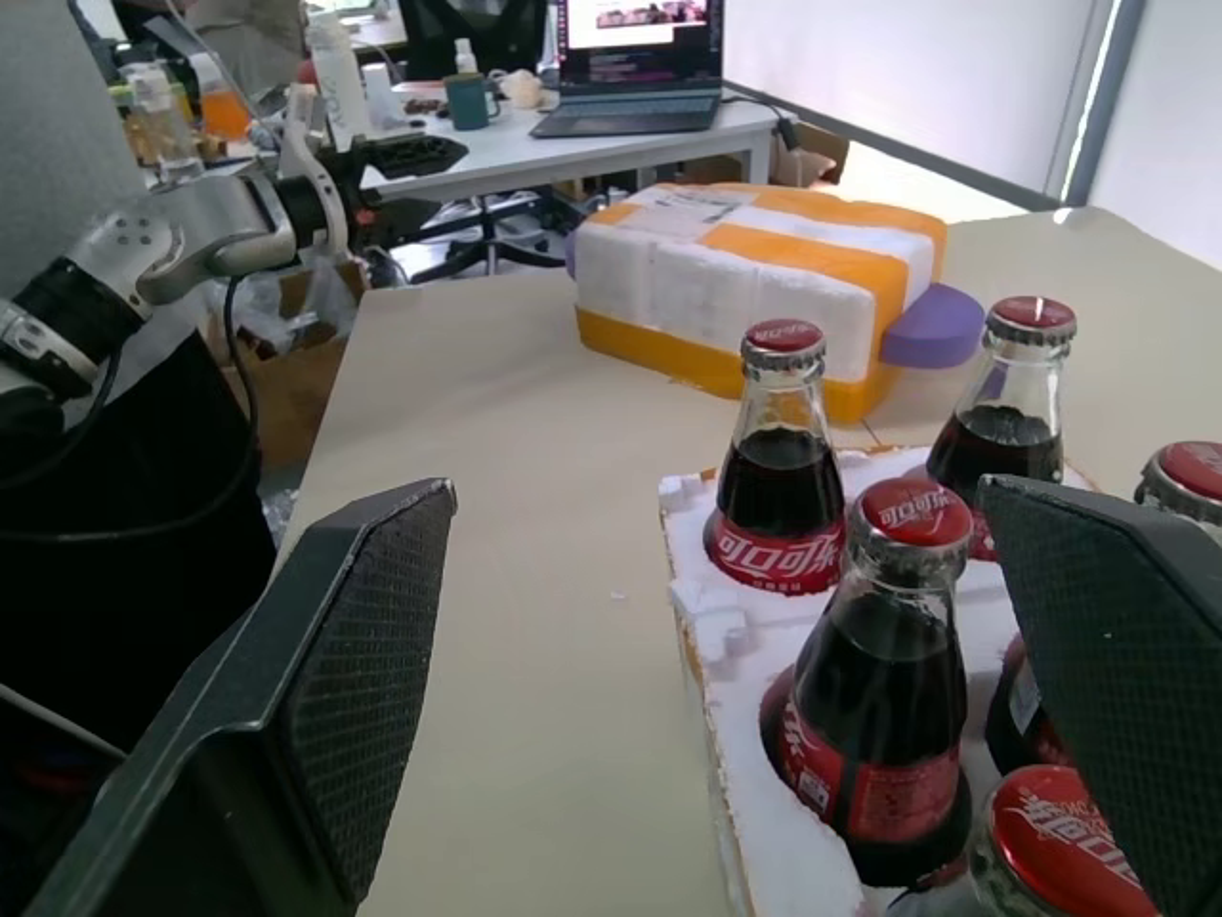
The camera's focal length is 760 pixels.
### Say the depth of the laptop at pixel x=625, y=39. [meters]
Around 1.541 meters.

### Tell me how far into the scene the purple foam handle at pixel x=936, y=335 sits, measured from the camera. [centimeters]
It's about 51.6 centimeters away.

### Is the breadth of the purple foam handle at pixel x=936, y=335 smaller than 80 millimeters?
yes

